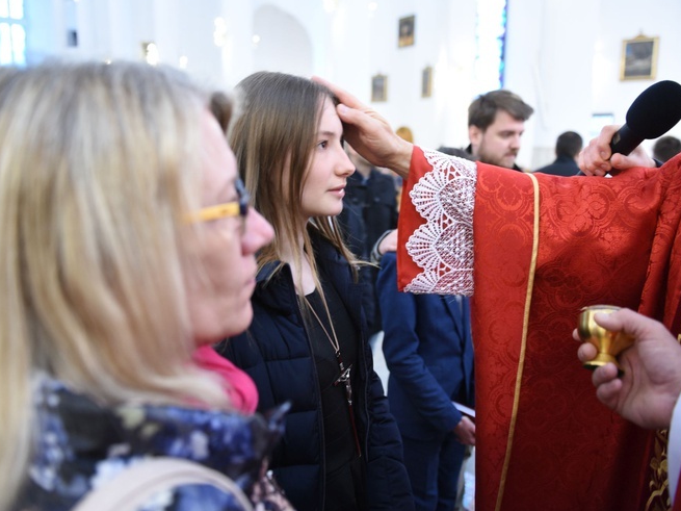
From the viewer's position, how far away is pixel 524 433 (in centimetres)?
141

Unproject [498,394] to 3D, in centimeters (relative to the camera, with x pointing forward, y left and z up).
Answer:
(140, -40, -35)

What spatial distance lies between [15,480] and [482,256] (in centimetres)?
114

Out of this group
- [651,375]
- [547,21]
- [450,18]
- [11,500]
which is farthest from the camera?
[450,18]

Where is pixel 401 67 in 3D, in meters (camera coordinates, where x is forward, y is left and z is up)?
(15.02, -1.67, 5.14)

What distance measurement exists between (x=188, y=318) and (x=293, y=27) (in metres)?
17.8

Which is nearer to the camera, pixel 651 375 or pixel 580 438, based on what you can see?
pixel 651 375

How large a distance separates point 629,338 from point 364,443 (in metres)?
0.75

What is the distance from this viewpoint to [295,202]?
142 centimetres

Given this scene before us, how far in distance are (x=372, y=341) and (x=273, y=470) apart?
150 inches

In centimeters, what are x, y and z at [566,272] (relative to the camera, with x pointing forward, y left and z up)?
(139, -57, -4)

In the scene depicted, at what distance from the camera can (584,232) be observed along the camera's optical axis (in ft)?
4.56

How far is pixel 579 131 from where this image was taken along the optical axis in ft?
36.9

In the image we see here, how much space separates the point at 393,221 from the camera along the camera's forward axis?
17.1ft

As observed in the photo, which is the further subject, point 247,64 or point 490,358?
point 247,64

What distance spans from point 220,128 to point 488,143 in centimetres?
274

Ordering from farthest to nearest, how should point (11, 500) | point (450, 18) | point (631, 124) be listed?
point (450, 18), point (631, 124), point (11, 500)

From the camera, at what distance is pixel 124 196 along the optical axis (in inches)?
23.9

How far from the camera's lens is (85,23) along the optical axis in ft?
44.0

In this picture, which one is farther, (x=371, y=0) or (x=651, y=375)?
(x=371, y=0)

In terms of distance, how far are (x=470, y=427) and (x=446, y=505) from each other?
0.54 m

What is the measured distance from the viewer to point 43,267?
60cm

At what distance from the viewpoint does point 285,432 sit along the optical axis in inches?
48.5
